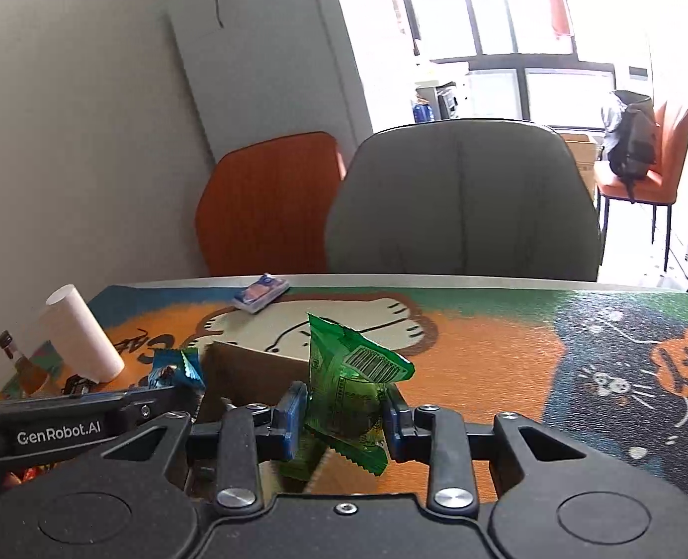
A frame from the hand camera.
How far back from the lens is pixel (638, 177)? 126.3cm.
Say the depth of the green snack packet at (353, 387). 12.3cm.
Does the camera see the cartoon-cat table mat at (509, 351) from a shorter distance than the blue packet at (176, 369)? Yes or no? No.
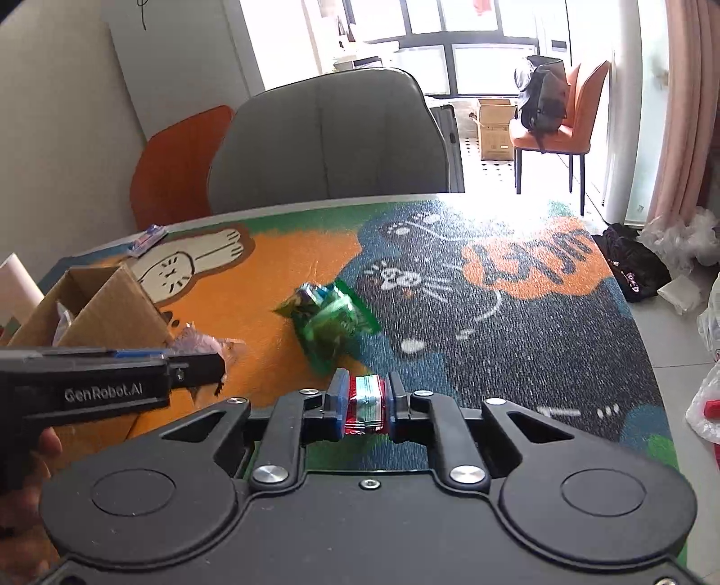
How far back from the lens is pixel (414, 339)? 24.6cm.
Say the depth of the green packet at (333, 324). 23.3cm.
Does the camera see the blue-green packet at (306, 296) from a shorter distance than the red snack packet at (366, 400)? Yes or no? No.
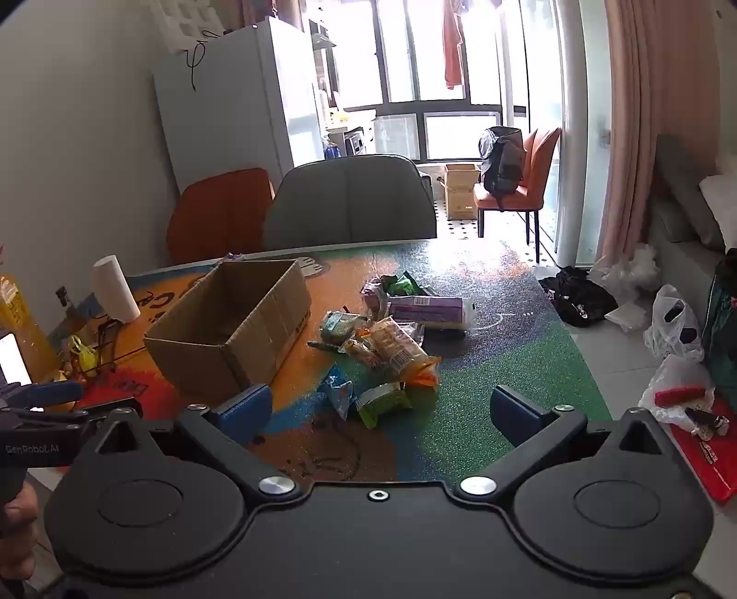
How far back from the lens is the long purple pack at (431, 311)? 48.4cm.
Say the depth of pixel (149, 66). 88.5cm.
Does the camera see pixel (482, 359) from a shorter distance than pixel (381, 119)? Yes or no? Yes.
